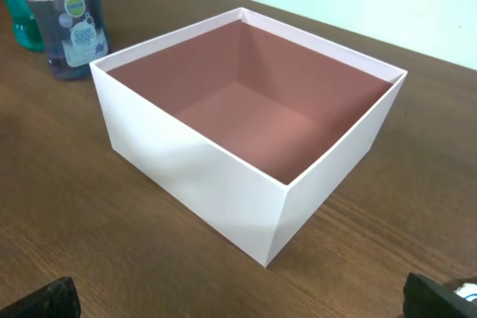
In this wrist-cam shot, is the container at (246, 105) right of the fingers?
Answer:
Yep
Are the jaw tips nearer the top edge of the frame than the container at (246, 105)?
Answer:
Nope
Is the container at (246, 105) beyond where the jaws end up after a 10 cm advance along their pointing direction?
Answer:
Yep
